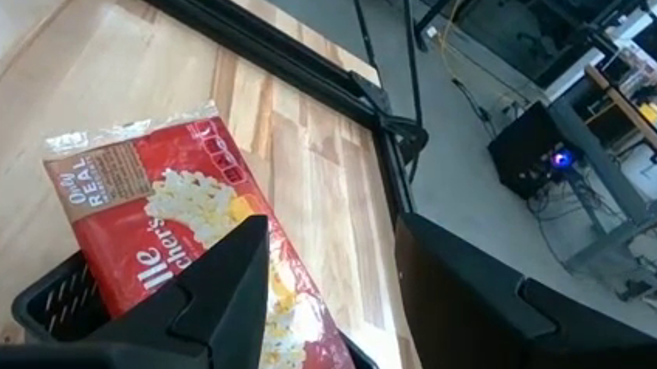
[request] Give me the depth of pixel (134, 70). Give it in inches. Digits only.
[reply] 16.0
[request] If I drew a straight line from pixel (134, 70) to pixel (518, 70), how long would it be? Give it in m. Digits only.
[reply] 4.739
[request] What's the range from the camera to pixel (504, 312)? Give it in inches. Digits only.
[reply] 2.7
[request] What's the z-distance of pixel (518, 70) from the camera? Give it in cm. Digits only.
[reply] 465.0
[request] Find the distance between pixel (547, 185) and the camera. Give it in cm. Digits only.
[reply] 342.2
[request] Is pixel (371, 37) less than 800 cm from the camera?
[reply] Yes.
